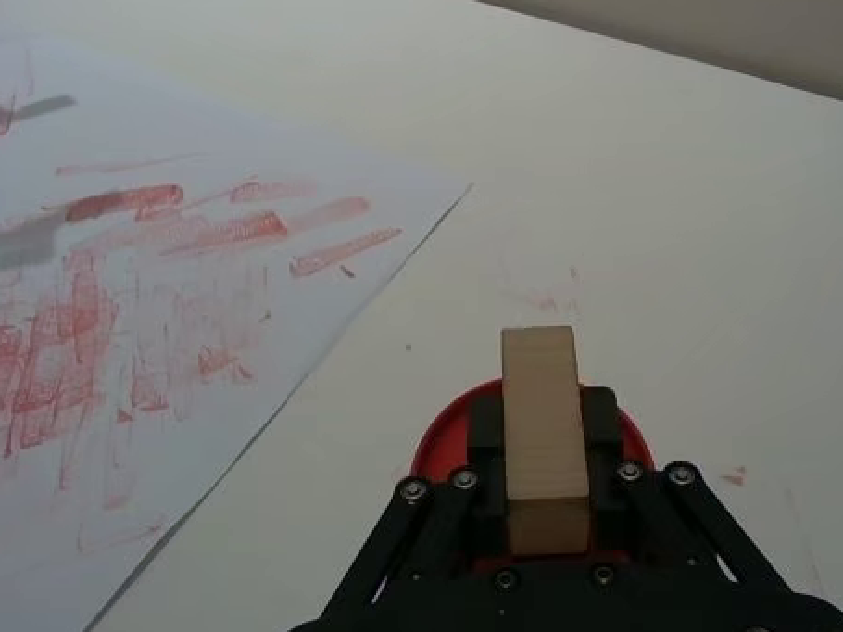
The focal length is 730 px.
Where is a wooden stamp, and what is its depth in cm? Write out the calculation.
Position in the image: (541, 438)
Opposite edges: (502, 443), (584, 439)
Apparent size = √((584 - 502)² + (443 - 439)²) = 82 px
Actual size ≈ 1.7 cm
Distance = focal length × actual size / apparent size = 730 × 1.7 / 82 = 15.1 cm
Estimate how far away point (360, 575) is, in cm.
12.0
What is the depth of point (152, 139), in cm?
30.9
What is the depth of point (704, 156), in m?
0.32
